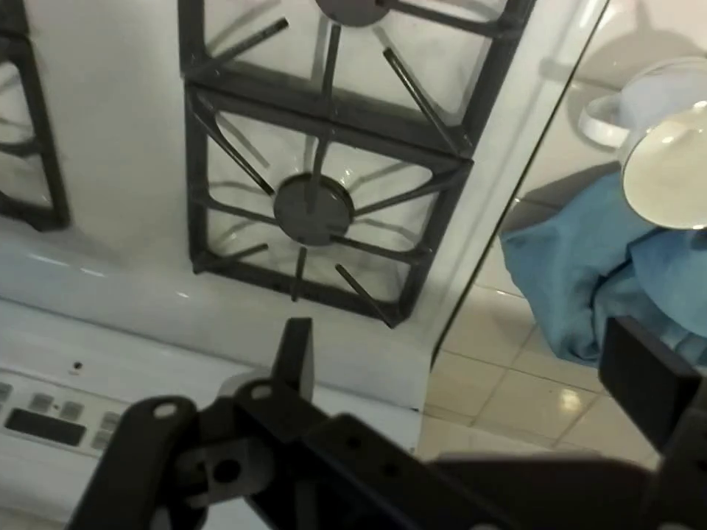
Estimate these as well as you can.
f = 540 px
Q: How far does the camera sit from the spot at <14, 216>?
A: 61.2 cm.
Q: How far does the camera sit from the spot at <493, 446>?
A: 71.5 cm.
Q: How far does the camera sit from the spot at <411, 141>?
A: 45.0 cm.
